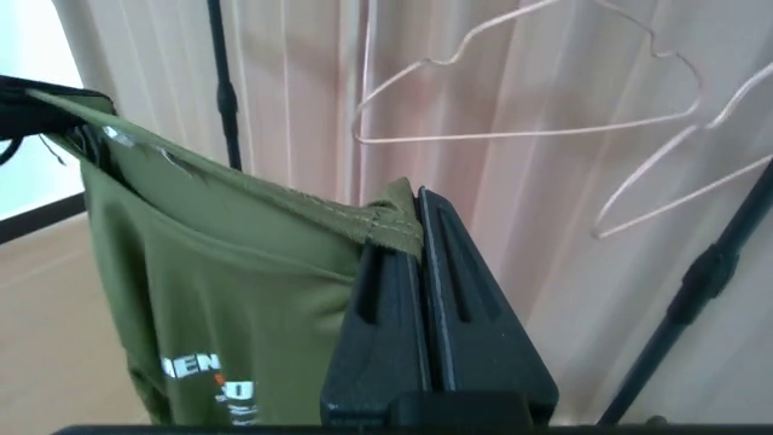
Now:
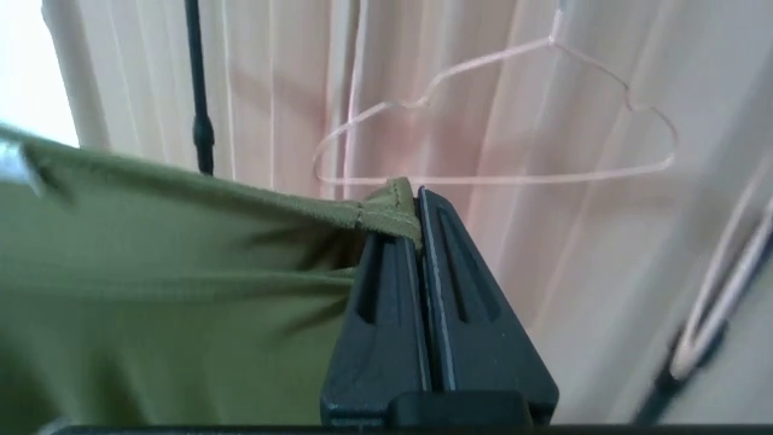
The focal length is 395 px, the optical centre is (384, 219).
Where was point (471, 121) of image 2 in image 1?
[487, 74]
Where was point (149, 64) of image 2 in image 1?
[157, 32]
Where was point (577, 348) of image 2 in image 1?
[593, 292]
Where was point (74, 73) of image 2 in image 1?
[81, 45]
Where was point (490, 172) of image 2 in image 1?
[505, 128]
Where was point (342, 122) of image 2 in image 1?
[359, 81]
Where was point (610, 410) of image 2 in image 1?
[623, 348]
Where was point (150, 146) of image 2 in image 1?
[165, 116]
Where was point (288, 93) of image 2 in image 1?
[301, 55]
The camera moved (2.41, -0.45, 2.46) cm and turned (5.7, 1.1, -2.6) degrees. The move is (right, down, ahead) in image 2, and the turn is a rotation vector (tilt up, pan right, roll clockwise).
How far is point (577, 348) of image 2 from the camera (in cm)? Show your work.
Match in image 1: (593, 292)
Lens distortion: small
Without the rotation = (593, 292) rotated by (-5.7, -1.1, 2.6) degrees = (584, 342)
Parallax in x = 584 - 577 = 7 px, too small to triangulate
Depth ~ 74.5 cm
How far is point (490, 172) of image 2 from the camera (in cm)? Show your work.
Match in image 1: (505, 128)
Lens distortion: small
Without the rotation = (505, 128) rotated by (-5.7, -1.1, 2.6) degrees = (498, 174)
Parallax in x = 498 - 490 = 8 px, too small to triangulate
Depth ~ 67.5 cm
